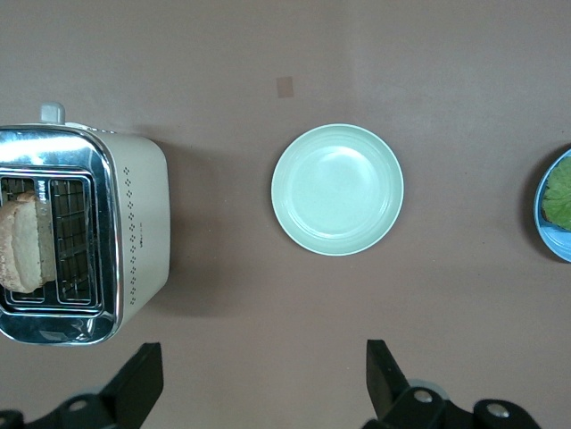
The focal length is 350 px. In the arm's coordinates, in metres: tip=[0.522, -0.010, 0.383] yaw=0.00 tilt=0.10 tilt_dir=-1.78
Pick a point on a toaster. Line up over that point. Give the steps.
Toaster: pixel (100, 180)
Spot straight below the gripper: (286, 214)
Error right in the picture ~ -0.190 m
Error up in the picture ~ 0.069 m
Picture right, in the arm's axes = (cos(yaw), sin(yaw)) = (cos(0.00), sin(0.00)) = (1.000, 0.000)
Picture up, in the arm's axes = (-sin(yaw), cos(yaw)) = (0.000, 1.000)
Move = error right * picture right + error up * picture up = -0.190 * (1.000, 0.000) + 0.069 * (0.000, 1.000) = (-0.190, 0.069) m
Target = tip + move = (0.522, -0.010) + (-0.190, 0.069) = (0.332, 0.059) m
Distance to move = sqrt((-0.190)**2 + 0.069**2) = 0.202 m
Lined up before moving (within 0.02 m)? 0.202 >= 0.02, so no
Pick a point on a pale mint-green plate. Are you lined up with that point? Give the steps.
Pale mint-green plate: pixel (337, 187)
Spot straight below the gripper: (286, 214)
Error right in the picture ~ 0.080 m
Error up in the picture ~ 0.040 m
Picture right, in the arm's axes = (cos(yaw), sin(yaw)) = (cos(0.00), sin(0.00)) = (1.000, 0.000)
Picture up, in the arm's axes = (-sin(yaw), cos(yaw)) = (0.000, 1.000)
Move = error right * picture right + error up * picture up = 0.080 * (1.000, 0.000) + 0.040 * (0.000, 1.000) = (0.080, 0.040) m
Target = tip + move = (0.522, -0.010) + (0.080, 0.040) = (0.602, 0.030) m
Distance to move = sqrt(0.080**2 + 0.040**2) = 0.089 m
Lined up (within 0.02 m)? 0.089 >= 0.02, so no
